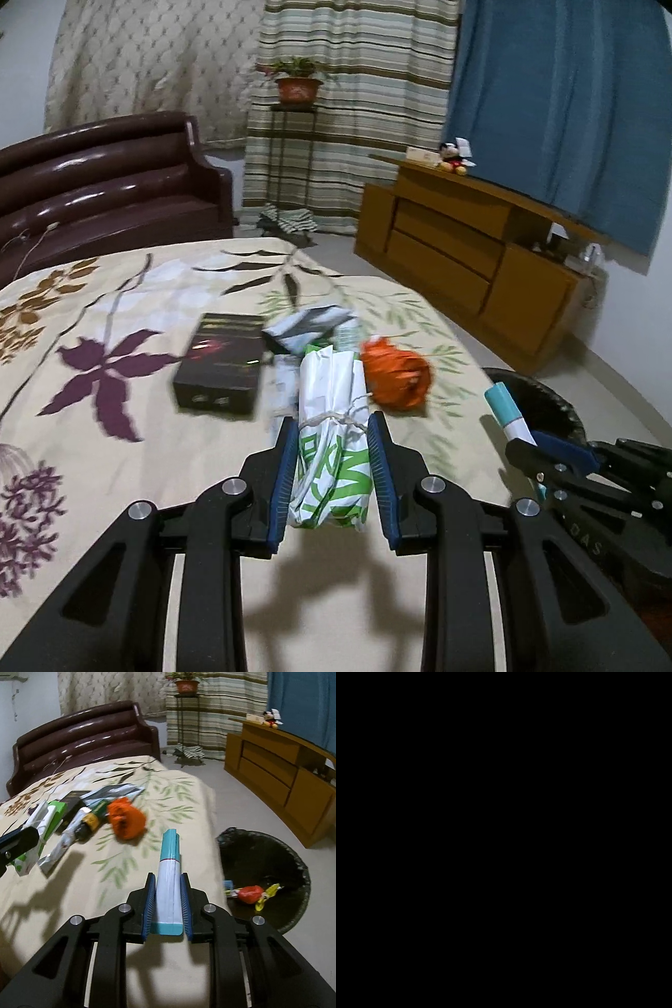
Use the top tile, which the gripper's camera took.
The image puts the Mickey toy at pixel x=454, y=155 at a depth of 1375 millimetres.
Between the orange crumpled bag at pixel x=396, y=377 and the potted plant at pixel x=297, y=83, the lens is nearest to the orange crumpled bag.
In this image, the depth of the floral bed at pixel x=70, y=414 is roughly 162 millimetres.
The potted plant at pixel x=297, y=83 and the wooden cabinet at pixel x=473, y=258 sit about 1395 millimetres from each other.
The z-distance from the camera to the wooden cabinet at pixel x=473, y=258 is 1300 millimetres.
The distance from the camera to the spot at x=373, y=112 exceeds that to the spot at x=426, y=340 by 1464 millimetres.
